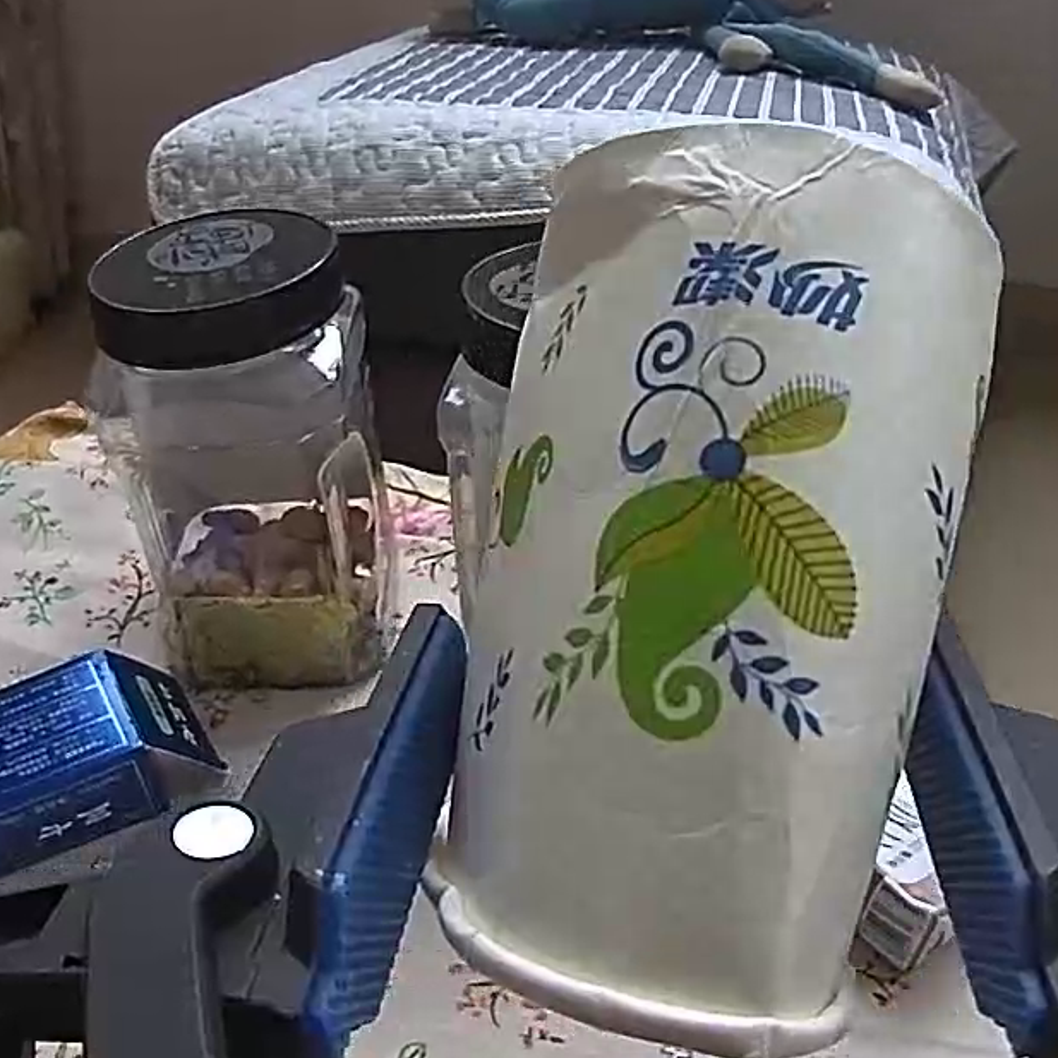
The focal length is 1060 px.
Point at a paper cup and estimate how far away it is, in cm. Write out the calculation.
Pixel: (765, 314)
Edge pixels: (489, 531), (933, 629)
Size in the image = √((933 − 489)² + (629 − 531)²) = 455 px
Physical size ≈ 4.1 cm
Depth = focal length × physical size ÷ size in the image = 1060 × 4.1 ÷ 455 = 9.6 cm
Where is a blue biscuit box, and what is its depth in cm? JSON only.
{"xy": [69, 755], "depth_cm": 28.6}
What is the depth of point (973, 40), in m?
1.123
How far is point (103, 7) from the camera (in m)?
1.185
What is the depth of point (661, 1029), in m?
0.077
